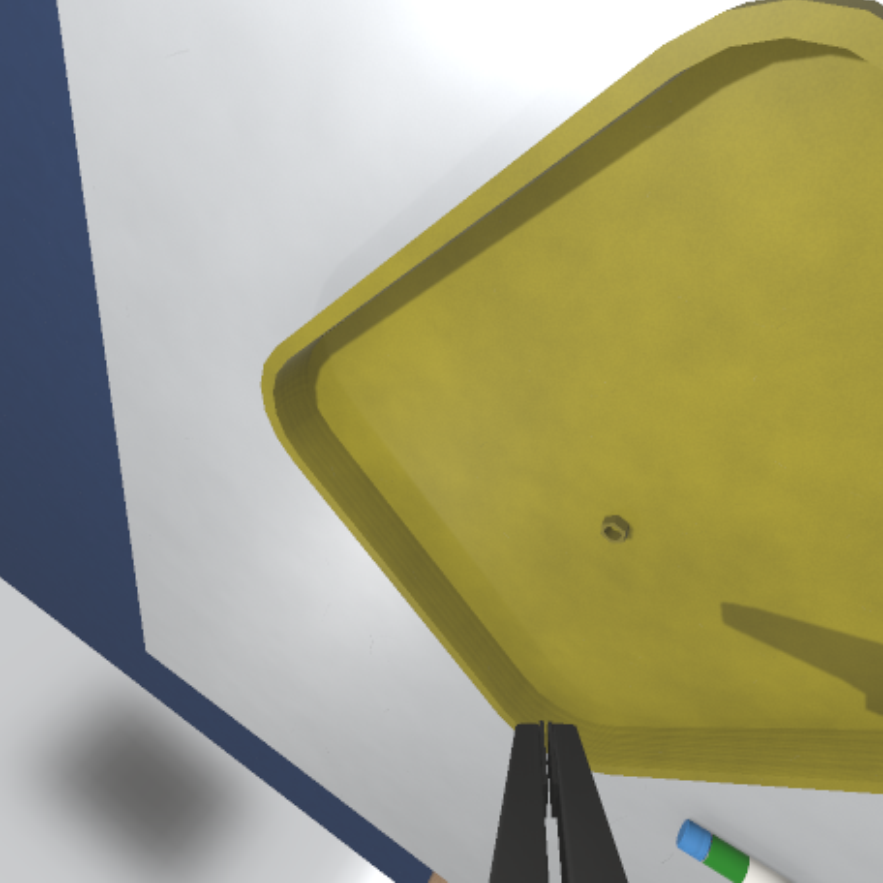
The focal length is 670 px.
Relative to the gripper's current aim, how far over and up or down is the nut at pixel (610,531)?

right 30 mm, up 14 mm

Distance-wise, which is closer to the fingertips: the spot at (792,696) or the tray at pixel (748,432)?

the tray at pixel (748,432)

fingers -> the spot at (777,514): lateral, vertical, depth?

right 80 mm, up 34 mm, forward 64 mm

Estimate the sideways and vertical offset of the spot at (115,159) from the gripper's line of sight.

left 177 mm, up 159 mm

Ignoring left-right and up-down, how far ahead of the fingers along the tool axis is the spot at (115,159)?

about 156 mm

